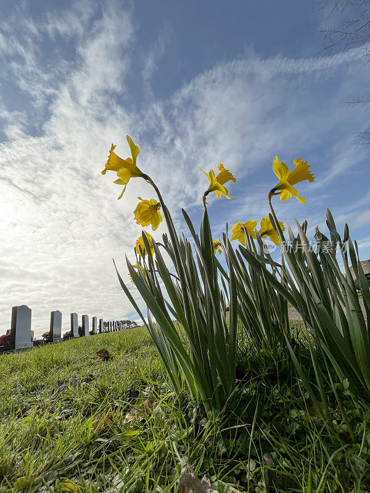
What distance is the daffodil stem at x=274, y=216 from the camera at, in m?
The depth is 0.438 metres.
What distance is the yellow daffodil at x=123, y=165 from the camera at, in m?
The depth is 0.422 metres.
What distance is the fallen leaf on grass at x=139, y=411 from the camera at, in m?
The depth is 0.437 metres.
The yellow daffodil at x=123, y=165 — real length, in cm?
Around 8.7 centimetres, longest side.
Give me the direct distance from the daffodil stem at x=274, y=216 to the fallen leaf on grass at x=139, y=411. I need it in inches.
That's roughly 13.3 inches.
